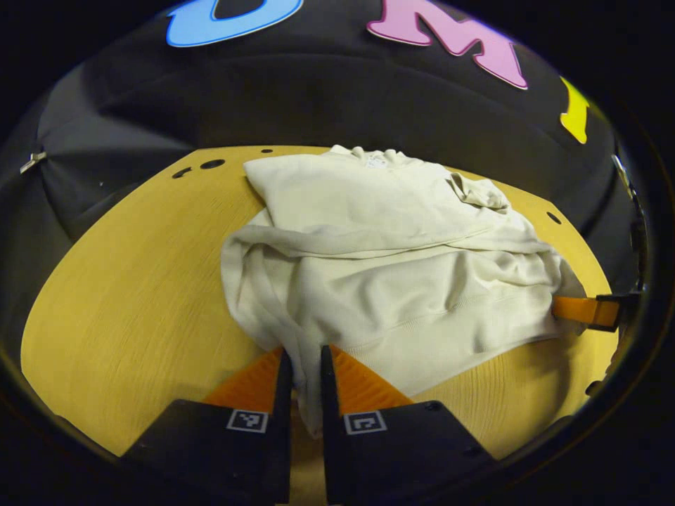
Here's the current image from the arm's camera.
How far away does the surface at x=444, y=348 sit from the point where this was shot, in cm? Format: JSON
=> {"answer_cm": 13}
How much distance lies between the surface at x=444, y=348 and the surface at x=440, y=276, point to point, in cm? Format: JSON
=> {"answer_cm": 7}
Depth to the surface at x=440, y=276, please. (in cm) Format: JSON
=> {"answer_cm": 17}
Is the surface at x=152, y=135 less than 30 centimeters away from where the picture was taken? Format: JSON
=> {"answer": false}
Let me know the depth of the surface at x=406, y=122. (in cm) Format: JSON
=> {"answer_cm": 38}
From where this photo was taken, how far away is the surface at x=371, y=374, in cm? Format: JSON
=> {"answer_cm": 10}
